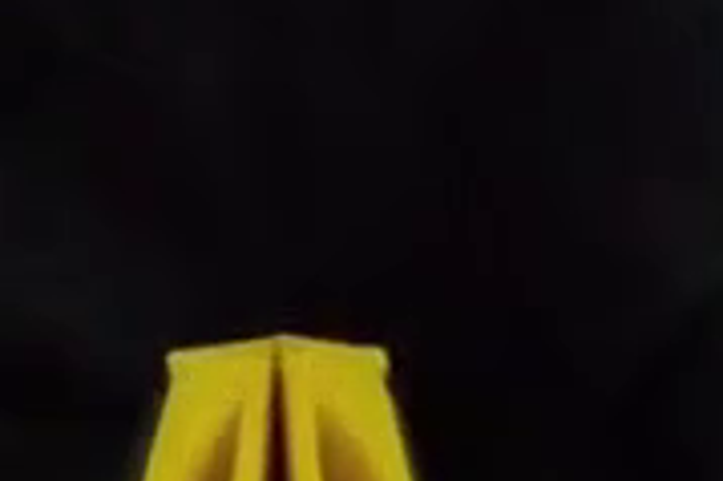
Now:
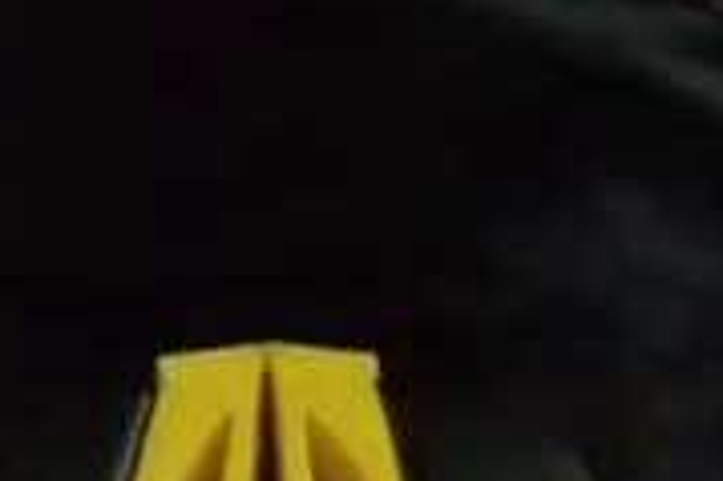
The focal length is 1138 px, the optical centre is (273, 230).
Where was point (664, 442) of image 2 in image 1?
out of view
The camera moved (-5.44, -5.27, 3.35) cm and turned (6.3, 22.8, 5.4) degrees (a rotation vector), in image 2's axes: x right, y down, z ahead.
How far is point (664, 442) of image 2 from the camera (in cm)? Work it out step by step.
Match in image 1: out of view, so can't triangulate
Depth by eye ≈ 23.1 cm
